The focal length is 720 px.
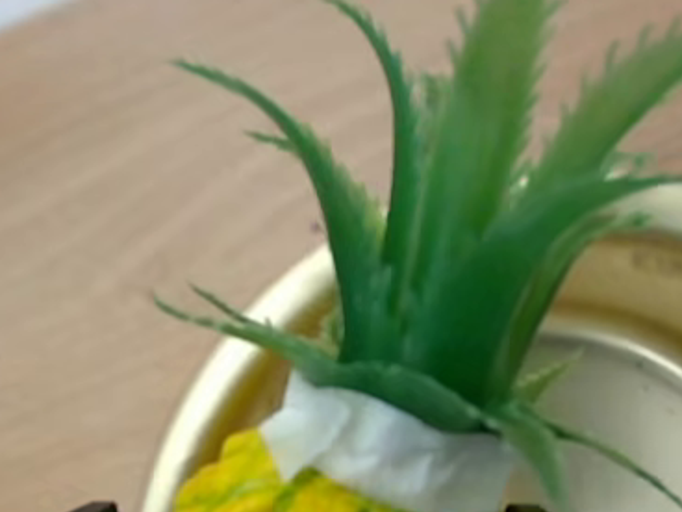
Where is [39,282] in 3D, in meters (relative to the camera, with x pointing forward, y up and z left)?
(0.240, -0.009, 0.097)

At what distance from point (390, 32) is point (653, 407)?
135 mm

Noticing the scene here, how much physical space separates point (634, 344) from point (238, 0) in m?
0.162

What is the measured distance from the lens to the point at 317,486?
0.291ft

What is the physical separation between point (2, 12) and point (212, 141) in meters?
0.091

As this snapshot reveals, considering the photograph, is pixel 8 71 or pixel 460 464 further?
pixel 8 71

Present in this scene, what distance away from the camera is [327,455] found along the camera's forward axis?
9.1 cm

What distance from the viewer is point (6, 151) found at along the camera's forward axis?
0.252m

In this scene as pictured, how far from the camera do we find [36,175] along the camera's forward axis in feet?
0.813

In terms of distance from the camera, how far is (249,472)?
9.5cm

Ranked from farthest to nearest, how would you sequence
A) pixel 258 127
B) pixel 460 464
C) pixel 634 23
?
1. pixel 258 127
2. pixel 634 23
3. pixel 460 464

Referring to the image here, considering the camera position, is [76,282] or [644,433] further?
[76,282]

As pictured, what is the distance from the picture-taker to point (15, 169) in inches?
9.83

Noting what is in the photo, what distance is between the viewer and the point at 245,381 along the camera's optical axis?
5.71 inches

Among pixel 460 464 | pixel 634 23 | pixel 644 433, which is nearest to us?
pixel 460 464

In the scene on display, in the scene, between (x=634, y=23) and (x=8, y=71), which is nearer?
(x=634, y=23)

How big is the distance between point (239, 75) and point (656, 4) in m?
0.126

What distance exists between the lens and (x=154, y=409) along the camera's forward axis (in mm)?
223

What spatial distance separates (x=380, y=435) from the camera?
9.1cm

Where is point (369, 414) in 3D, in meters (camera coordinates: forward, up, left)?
(0.092, -0.021, -0.004)

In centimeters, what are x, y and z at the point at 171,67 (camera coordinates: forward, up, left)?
(24.3, 6.0, 5.4)

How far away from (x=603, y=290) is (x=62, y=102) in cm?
18.3
